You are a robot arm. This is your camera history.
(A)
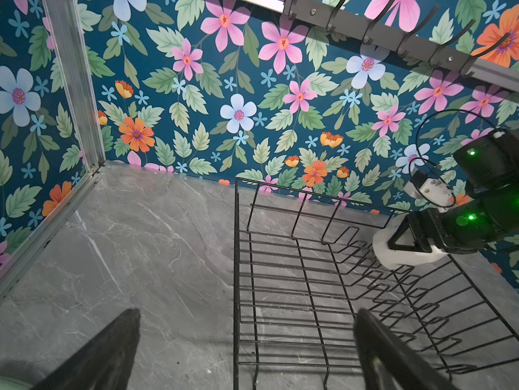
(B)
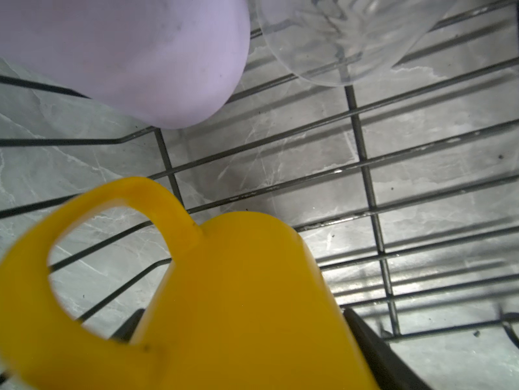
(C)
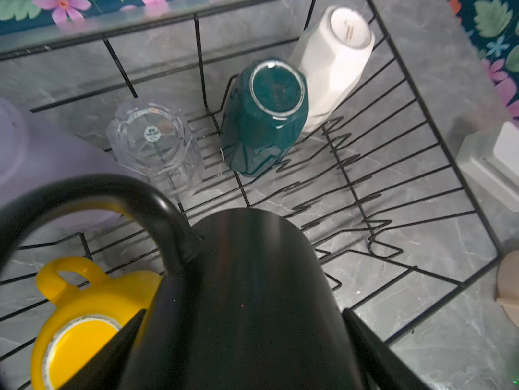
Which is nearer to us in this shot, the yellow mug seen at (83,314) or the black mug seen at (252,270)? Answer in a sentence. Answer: The black mug is the nearer one.
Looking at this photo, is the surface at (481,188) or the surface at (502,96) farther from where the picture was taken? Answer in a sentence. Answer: That would be the surface at (502,96).
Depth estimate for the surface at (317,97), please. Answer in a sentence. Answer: It's about 9.5 inches away.
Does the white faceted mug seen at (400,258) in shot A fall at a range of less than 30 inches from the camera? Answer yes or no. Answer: Yes
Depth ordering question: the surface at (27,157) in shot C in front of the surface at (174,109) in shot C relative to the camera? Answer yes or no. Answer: Yes
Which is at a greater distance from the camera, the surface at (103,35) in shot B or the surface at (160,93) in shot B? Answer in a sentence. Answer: The surface at (160,93) in shot B is further away.
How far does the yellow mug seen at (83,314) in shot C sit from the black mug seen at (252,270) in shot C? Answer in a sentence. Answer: My estimate is 5.6 inches.
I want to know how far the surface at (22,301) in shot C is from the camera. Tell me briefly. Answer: Roughly 8.8 inches.
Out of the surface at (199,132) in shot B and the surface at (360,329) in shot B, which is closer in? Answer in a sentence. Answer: The nearer one is the surface at (360,329) in shot B.
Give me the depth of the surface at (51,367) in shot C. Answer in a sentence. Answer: It's about 5.1 inches away.
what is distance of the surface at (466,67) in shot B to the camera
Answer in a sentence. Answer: The depth is 5.1 inches.
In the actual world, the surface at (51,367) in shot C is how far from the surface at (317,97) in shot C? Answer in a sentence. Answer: That's roughly 11.9 inches.
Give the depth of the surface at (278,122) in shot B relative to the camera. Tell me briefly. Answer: Roughly 5.6 inches.
